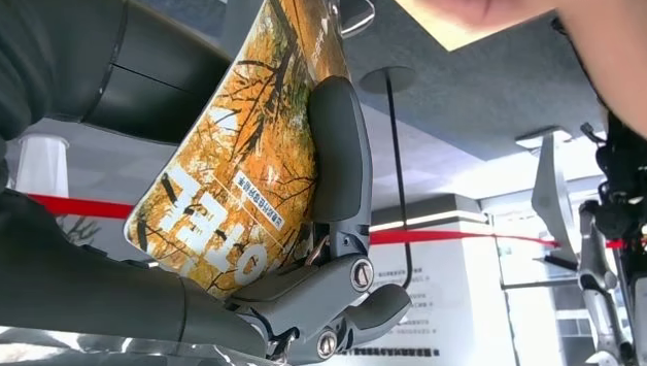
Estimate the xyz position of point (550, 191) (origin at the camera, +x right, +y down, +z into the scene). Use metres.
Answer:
(1.508, 0.054, 3.059)

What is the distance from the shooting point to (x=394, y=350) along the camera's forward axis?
473.5 centimetres

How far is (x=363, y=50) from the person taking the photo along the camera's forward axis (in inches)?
78.45

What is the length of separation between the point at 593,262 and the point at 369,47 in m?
1.216

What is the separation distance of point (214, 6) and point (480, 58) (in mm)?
1229

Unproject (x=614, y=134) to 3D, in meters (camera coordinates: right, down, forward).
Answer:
(1.055, -0.176, 1.669)

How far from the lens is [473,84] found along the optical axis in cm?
238.0

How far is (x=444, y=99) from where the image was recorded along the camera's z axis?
253.7 cm

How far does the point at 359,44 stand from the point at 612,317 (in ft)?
4.646

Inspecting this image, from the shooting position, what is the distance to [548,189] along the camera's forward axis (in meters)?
3.072

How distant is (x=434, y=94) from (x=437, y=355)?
114.92 inches

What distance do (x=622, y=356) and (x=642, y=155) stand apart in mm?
700

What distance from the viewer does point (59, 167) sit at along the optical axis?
2.593 meters

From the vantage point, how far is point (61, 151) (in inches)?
102.96

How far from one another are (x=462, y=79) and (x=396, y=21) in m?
0.688

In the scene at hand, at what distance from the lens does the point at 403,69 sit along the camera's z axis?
7.147 ft

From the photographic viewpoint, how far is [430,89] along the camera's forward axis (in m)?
2.412

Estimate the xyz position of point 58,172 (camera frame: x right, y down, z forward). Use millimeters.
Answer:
(-1509, -59, 2576)
